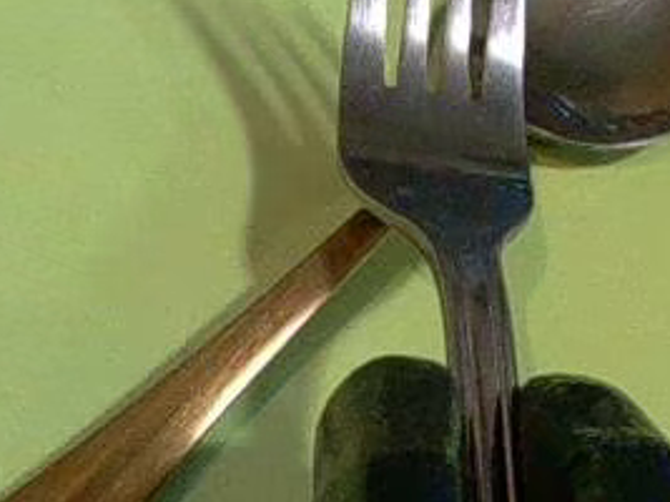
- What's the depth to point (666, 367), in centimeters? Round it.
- Approx. 13 cm
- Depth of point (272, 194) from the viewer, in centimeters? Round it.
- Approx. 14 cm
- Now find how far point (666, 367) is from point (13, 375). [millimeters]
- Approx. 79 mm
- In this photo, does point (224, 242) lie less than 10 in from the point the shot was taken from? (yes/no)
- Yes
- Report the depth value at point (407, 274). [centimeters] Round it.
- Approx. 13 cm
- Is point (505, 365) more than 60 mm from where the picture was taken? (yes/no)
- Yes
